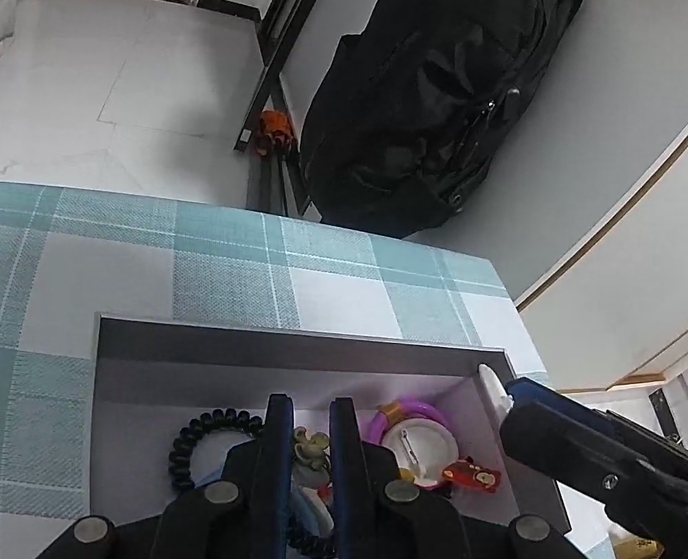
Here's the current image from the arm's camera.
What depth does the camera see pixel (283, 315) at, in m? Tell me briefly.
Around 0.233 m.
Pixel (176, 361) or pixel (536, 48), which one's closer? Tell me briefly.
Pixel (176, 361) is closest.
i need the depth for pixel (328, 359)
Answer in m. Tell me briefly.
It's 0.163 m away.
How far is pixel (536, 48) to pixel (176, 361), in m? Tell me briefly.
Approximately 0.421 m.
What's the 3D distance pixel (366, 385) to pixel (370, 363), in m? Tell me briefly.
Approximately 0.019 m.
Checking: how far is pixel (283, 315) from pixel (492, 70), in m? Tell me briefly.
approx 0.318 m
